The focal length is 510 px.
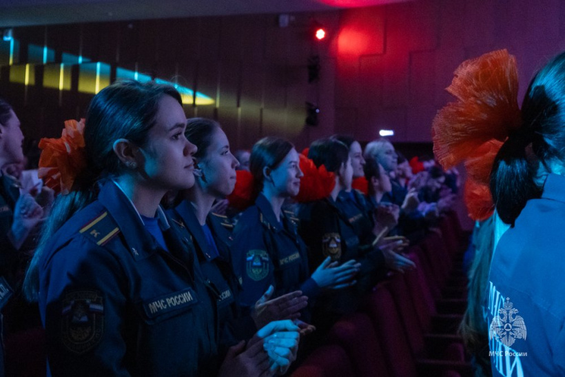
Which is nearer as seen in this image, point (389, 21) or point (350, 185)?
point (350, 185)

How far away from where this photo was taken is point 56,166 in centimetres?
126

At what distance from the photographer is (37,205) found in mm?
2273

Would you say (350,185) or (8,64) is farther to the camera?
(8,64)

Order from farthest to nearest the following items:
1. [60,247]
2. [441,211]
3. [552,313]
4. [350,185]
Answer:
1. [441,211]
2. [350,185]
3. [60,247]
4. [552,313]

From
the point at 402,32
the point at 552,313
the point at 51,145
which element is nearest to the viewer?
the point at 552,313

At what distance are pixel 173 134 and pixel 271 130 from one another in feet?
24.1

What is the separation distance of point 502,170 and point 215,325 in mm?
769

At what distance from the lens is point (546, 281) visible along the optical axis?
70cm

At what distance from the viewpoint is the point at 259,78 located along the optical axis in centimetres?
855

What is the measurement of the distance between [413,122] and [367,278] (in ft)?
17.5

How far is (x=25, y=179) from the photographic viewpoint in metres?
4.14

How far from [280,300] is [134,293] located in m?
0.69

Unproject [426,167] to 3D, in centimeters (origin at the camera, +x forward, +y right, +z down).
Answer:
(602, 169, -25)

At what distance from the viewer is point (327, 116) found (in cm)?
818

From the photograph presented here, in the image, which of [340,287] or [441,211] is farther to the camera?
[441,211]

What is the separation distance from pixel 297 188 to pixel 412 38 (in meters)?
6.11

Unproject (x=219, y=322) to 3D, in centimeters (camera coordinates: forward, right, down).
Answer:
(139, -17, 36)

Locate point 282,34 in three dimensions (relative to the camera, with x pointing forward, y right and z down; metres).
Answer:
(8.36, -0.01, -2.52)

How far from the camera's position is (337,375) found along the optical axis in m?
1.39

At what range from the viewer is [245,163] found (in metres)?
4.26

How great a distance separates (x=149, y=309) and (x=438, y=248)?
11.8 feet

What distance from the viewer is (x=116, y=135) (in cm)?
117
